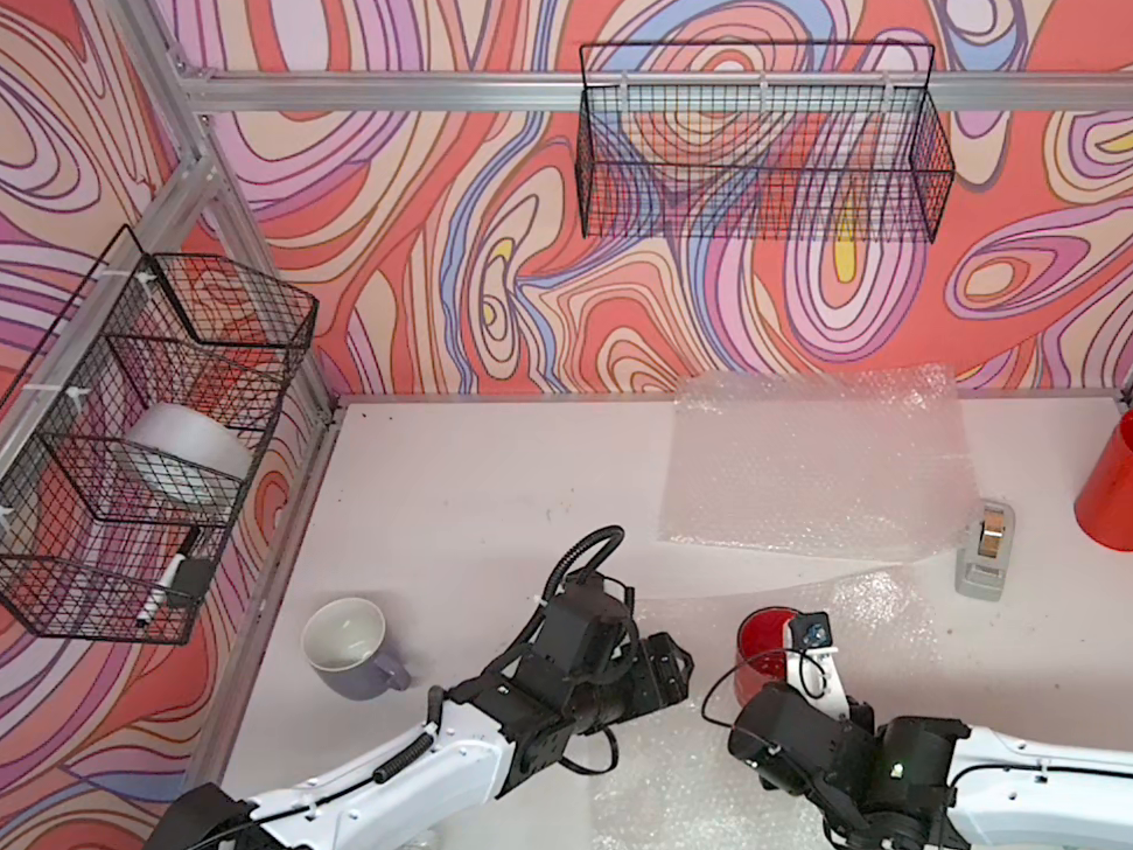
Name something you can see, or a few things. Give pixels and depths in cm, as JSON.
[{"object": "lavender ceramic mug", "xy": [344, 641], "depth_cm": 97.9}]
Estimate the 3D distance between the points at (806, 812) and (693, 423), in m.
0.543
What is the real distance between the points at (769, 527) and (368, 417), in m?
0.591
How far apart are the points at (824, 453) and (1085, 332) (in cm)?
41.1
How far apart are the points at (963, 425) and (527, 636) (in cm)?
74.4
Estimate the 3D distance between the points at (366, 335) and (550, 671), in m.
0.708
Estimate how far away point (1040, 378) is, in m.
1.262
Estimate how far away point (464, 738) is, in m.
0.573
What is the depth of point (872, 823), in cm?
57.2
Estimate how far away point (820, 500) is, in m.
1.098
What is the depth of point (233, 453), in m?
0.747
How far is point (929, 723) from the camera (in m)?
0.601
